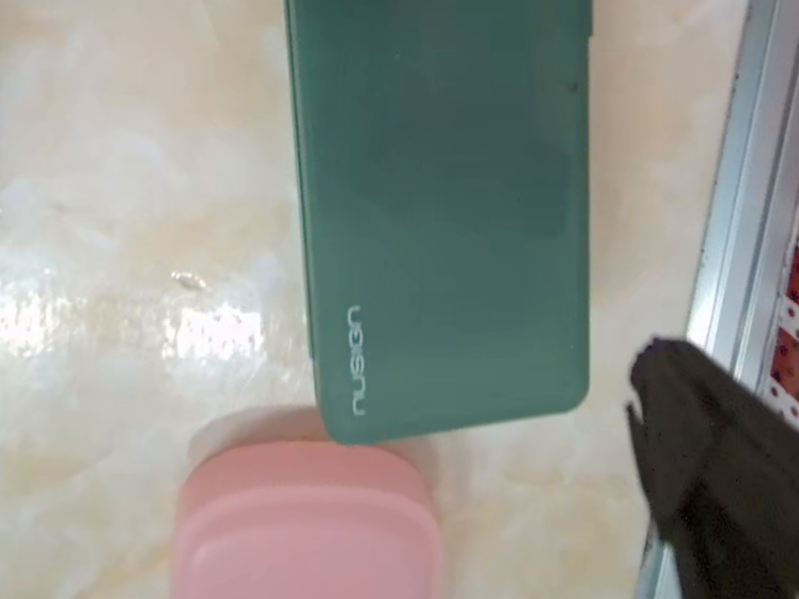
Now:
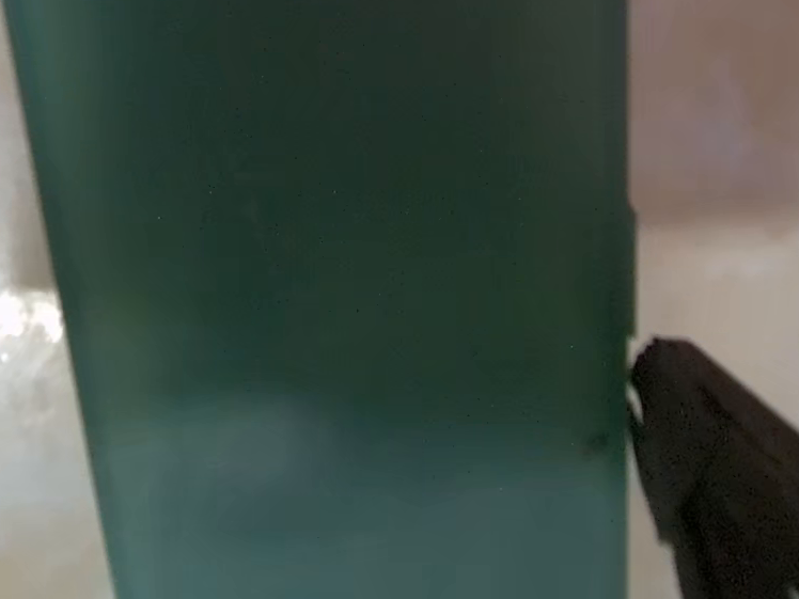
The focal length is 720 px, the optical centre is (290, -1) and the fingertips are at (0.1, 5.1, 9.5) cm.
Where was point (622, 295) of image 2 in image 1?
[584, 9]
